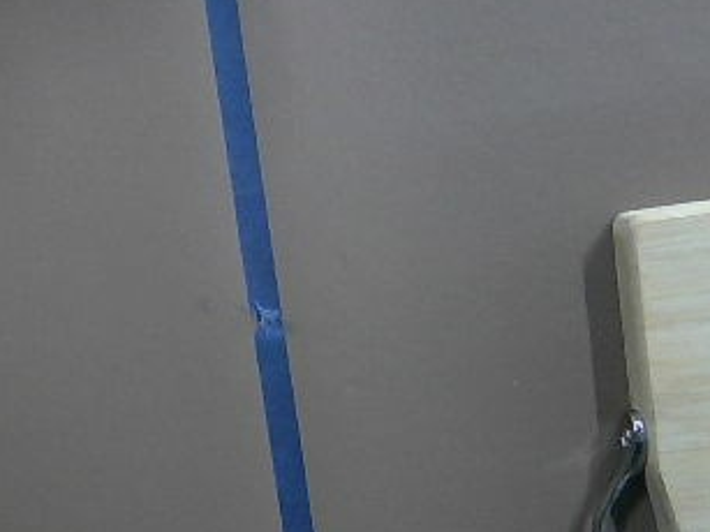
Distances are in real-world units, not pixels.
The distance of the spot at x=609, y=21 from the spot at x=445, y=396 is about 12.6 cm.
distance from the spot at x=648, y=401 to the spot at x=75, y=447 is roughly 17.6 cm
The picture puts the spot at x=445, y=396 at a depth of 34.4 cm.
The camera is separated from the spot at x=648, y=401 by 33.5 cm.
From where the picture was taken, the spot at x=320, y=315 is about 33.8 cm away.
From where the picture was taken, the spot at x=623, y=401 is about 35.0 cm away.
